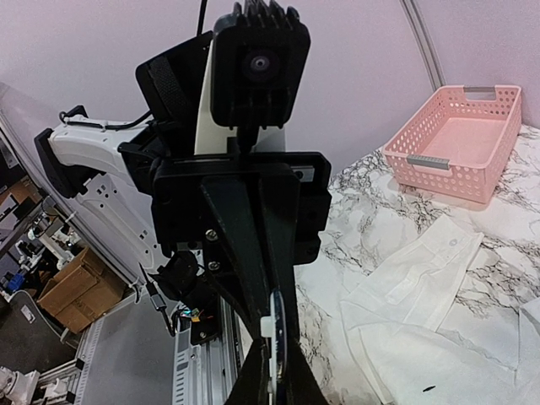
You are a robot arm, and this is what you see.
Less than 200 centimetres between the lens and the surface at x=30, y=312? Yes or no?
Yes.
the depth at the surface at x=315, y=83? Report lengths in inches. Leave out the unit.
24.2
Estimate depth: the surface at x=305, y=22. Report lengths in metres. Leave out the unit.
0.546
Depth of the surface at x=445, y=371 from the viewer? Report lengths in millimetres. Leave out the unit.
194
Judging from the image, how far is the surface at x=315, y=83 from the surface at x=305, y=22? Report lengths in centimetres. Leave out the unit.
14.5
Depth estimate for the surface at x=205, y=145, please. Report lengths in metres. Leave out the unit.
0.153
